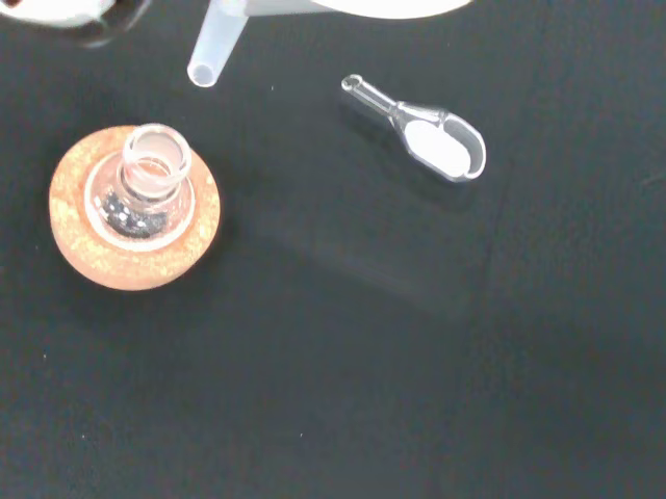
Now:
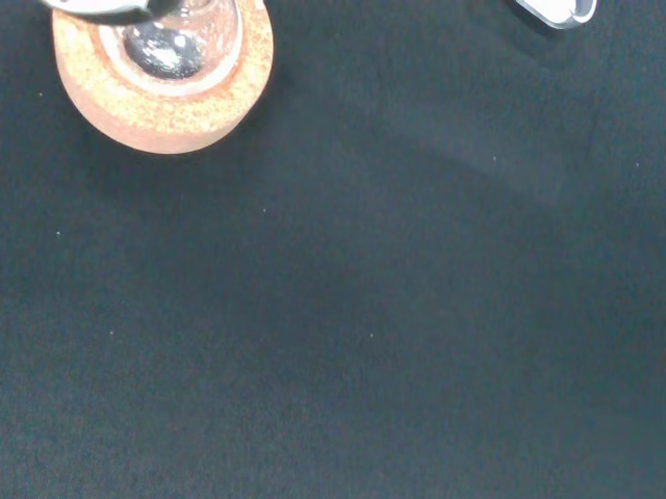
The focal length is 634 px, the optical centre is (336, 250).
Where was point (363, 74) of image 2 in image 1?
[296, 222]
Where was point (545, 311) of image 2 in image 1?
[452, 412]
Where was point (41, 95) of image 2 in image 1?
[37, 248]
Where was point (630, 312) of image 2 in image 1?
[526, 412]
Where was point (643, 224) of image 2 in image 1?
[535, 337]
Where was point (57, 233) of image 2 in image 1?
[44, 356]
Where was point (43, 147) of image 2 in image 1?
[37, 289]
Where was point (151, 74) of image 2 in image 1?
[123, 235]
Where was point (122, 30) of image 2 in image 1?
[102, 207]
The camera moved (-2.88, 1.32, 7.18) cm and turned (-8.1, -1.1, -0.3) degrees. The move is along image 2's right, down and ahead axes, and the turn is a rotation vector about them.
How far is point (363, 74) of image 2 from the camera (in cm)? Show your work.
In image 1: (296, 222)
Lens distortion: small
With the camera's turn undone = (296, 222) rotated by (8.1, 1.1, 0.3) degrees = (308, 131)
Disparity in y = 131 - 74 = 57 px
Pixels from centre = 131 - 250 = -119 px
Depth = (focal length * move down - pixels from centre * move ahead) / disparity = (634 * 1.32 - (-119) * 7.18) / 57 = (836.88 - (-854.42)) / 57 = 1691.3 / 57 = 29.7 cm
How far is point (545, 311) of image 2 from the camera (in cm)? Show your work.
In image 1: (452, 412)
Lens distortion: small
With the camera's turn undone = (452, 412) rotated by (8.1, 1.1, 0.3) degrees = (461, 320)
Disparity in x = 461 - 545 = -84 px
Pixels from centre = 461 - 336 = 125 px
Depth = (focal length * move right - pixels from centre * move ahead) / disparity = (634 * (-2.88) - 125 * 7.18) / (-84) = (-1825.92 - 897.5) / (-84) = -2723.42 / (-84) = 32.4 cm
